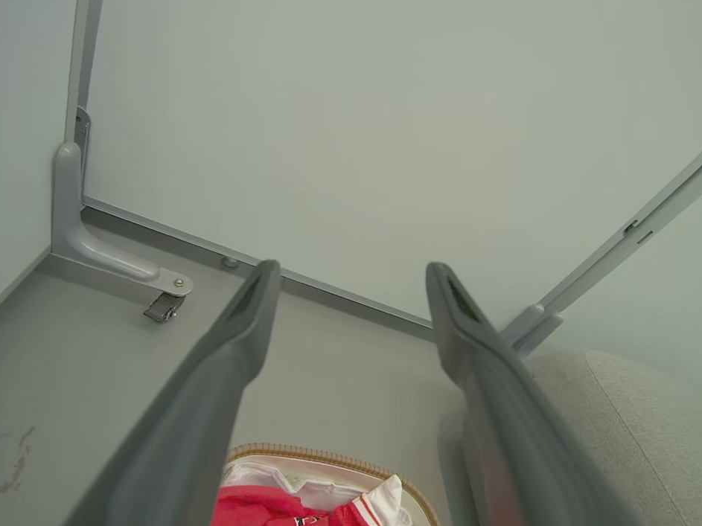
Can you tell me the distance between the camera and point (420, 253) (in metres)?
0.730

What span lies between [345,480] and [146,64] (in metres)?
0.619

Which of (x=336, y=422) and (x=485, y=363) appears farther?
(x=336, y=422)

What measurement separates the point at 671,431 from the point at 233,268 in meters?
0.769

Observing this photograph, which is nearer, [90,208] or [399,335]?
[90,208]

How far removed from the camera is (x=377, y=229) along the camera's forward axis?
0.687 metres

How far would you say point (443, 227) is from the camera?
0.694m

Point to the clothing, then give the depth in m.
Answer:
[283,511], 0.401 m

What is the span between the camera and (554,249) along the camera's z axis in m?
0.746

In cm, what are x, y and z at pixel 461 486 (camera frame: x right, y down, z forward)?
(20.4, 40.9, 66.7)

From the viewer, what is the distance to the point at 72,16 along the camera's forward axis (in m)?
0.346

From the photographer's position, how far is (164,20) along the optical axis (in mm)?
454

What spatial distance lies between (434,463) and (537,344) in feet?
1.393

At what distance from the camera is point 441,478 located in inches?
25.89

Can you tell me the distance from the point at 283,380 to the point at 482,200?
0.485 meters

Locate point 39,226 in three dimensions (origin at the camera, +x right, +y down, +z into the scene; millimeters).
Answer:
(-414, -48, 457)

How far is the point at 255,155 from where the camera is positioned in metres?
0.581
